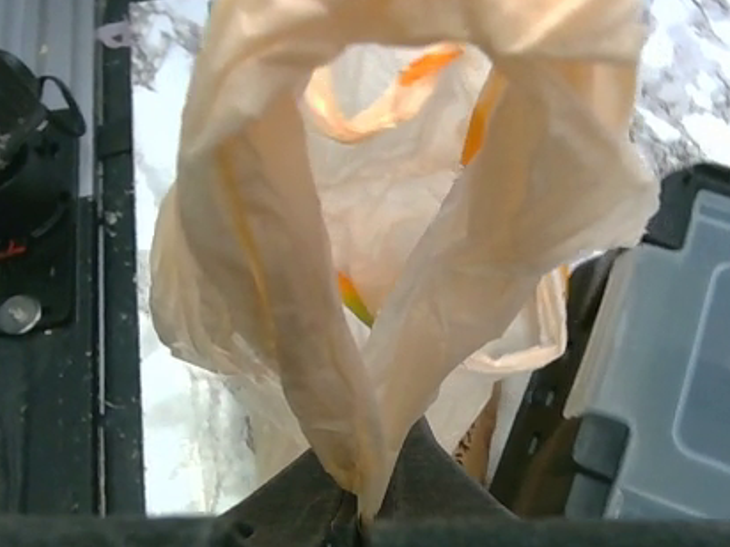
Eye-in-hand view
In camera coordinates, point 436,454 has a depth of 10.1 cm.
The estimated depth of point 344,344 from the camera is 9.1 cm.
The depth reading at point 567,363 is 27.0 cm.
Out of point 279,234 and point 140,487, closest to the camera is point 279,234.
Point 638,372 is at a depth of 22.5 cm.
